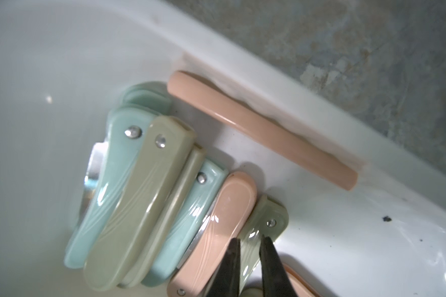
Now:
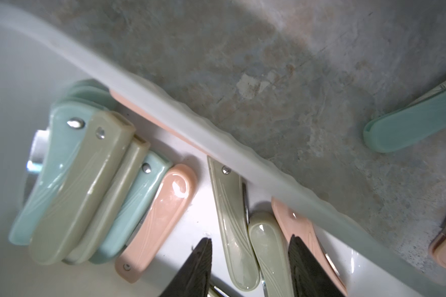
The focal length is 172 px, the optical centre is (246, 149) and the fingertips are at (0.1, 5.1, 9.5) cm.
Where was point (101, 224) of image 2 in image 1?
[155, 244]
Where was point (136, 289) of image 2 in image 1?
out of view
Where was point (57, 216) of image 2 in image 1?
[113, 237]
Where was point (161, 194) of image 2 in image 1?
[218, 206]
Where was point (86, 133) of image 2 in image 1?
[144, 143]
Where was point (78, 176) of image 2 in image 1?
[137, 192]
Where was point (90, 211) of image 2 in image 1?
[147, 230]
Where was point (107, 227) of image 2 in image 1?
[162, 246]
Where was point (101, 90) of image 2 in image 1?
[155, 94]
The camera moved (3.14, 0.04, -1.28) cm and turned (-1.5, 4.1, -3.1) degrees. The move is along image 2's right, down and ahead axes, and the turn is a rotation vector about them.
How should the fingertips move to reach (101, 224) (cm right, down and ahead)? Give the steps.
Same point in image 1: (155, 244)
Lens distortion: small
Corrected for the turn = (155, 244) rotated by (1.5, -4.1, 3.1) degrees = (135, 237)
Disparity in x = 135 - 101 = 34 px
Pixels from centre = 135 - 246 = -111 px
Depth = (focal length * move right - pixels from centre * move ahead) / disparity = (172 * 3.14 - (-111) * (-1.28)) / 34 = (540.08 - 142.08) / 34 = 398 / 34 = 11.7 cm
Right of the camera ≈ -9.9 cm
Down from the camera ≈ 4.8 cm
Offset = (right, down, depth) - fingertips = (-9.9, 4.8, 11.7) - (0.1, 5.1, 9.5) = (-10.0, -0.3, 2.2) cm
Between the fingers? no
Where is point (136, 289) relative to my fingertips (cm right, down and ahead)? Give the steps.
Same point in image 1: out of view, so can't triangulate
Depth by eye ≈ 13.2 cm
Right of the camera ≈ -8.5 cm
Down from the camera ≈ 10.2 cm
Offset = (right, down, depth) - fingertips = (-8.5, 10.2, 13.2) - (0.1, 5.1, 9.5) = (-8.6, 5.1, 3.7) cm
Between the fingers? no
